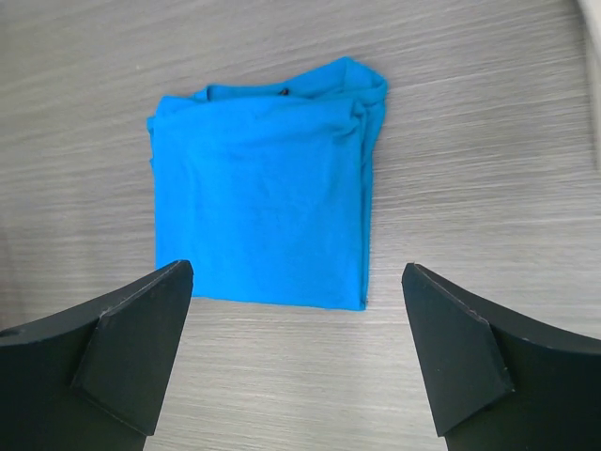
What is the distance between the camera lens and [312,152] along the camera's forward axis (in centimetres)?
33.4

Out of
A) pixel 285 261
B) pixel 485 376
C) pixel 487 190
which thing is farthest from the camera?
pixel 285 261

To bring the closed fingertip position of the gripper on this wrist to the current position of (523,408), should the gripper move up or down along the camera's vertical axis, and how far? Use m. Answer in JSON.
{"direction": "down", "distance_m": 0.017}

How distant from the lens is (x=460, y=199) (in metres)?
0.320

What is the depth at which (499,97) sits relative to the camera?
30.5 centimetres

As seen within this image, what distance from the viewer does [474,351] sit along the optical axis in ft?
0.287

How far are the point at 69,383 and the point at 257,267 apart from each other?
0.288 m

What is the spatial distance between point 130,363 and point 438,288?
9.0 centimetres

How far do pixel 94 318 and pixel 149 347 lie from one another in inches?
1.19

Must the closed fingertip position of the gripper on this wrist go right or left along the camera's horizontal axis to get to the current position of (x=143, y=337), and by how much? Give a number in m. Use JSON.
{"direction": "left", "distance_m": 0.043}

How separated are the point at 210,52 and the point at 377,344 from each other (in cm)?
34.5

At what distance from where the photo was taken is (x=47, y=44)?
462mm

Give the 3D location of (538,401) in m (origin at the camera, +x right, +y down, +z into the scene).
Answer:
(0.042, 0.031, 0.064)

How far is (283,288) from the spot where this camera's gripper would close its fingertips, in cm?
21.0

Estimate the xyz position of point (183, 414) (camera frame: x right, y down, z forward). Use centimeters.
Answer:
(-14.0, 22.5, 43.2)

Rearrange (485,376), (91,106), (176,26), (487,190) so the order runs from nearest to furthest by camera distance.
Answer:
(485,376), (487,190), (176,26), (91,106)

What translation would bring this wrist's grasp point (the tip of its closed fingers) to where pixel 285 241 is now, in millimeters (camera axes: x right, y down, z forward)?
(-12, -2, 200)

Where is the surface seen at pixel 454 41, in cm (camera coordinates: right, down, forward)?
(13.1, -15.7, 31.3)

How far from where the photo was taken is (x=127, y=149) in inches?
17.01

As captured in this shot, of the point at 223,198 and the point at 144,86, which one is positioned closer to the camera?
the point at 223,198

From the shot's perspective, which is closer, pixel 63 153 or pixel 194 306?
pixel 194 306

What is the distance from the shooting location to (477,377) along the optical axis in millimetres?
86

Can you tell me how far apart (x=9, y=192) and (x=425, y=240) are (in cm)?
54.6

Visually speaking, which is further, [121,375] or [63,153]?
[63,153]

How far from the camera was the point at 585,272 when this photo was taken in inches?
11.57

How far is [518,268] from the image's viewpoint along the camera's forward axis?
30.9 centimetres

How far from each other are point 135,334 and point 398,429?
33.3cm
